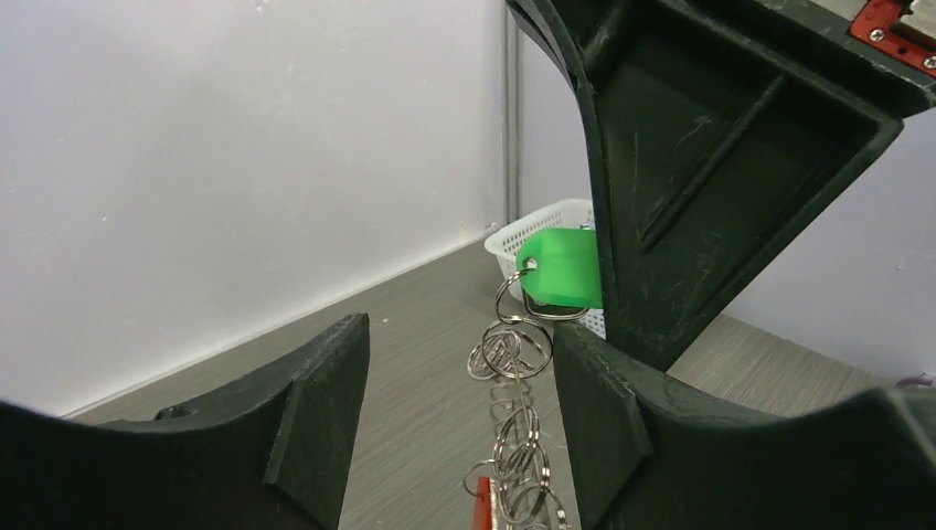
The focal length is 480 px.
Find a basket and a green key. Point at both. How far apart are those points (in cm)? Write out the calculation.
Basket: pixel (566, 214), depth ≈ 89.3 cm
Green key: pixel (563, 282), depth ≈ 13.3 cm
Gap in the image plane ≈ 19.0 cm
Depth gap = 89.3 - 13.3 = 76.0 cm
Straight-line distance = sqrt(gap in the image plane^2 + depth gap^2) = sqrt(19.0^2 + 76.0^2) = 78.3 cm
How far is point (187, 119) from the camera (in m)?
0.620
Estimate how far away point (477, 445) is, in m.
0.548
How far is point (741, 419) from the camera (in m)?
0.066
